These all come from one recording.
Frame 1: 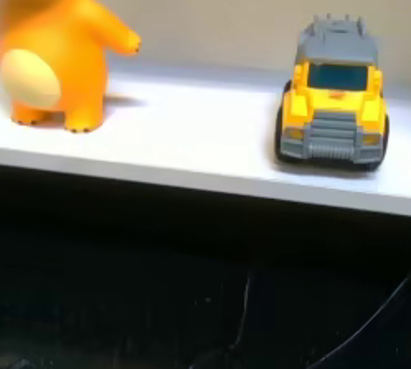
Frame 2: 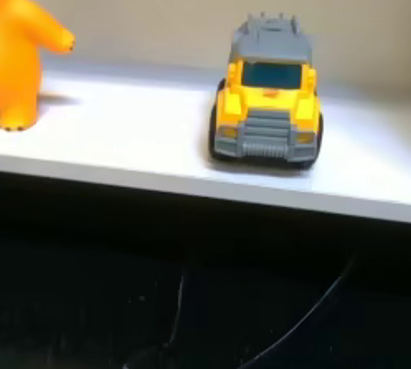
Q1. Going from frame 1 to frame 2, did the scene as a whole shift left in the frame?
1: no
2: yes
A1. 2: yes

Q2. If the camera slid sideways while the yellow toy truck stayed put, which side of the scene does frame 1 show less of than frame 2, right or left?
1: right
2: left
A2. 1: right

